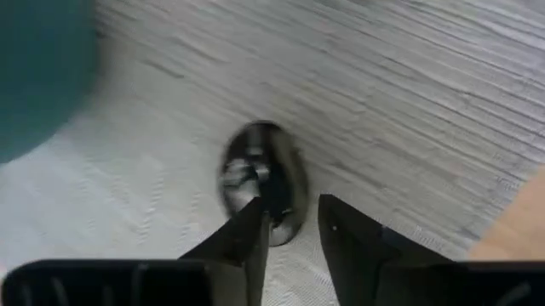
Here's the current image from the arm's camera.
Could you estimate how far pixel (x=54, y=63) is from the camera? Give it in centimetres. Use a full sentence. Looking through the camera, pixel (x=54, y=63) is about 11.5 cm away.
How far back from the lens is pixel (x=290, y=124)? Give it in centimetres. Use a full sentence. Pixel (x=290, y=124) is at a depth of 12.4 cm.
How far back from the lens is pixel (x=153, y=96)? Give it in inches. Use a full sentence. The range from the camera to pixel (x=153, y=96) is 5.8 in.
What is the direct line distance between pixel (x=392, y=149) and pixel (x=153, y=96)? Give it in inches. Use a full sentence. The vector from pixel (x=392, y=149) to pixel (x=153, y=96) has a length of 4.8 in.
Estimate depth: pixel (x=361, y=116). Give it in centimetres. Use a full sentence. In camera coordinates, pixel (x=361, y=116) has a depth of 11.3 cm.
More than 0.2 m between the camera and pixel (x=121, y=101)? No
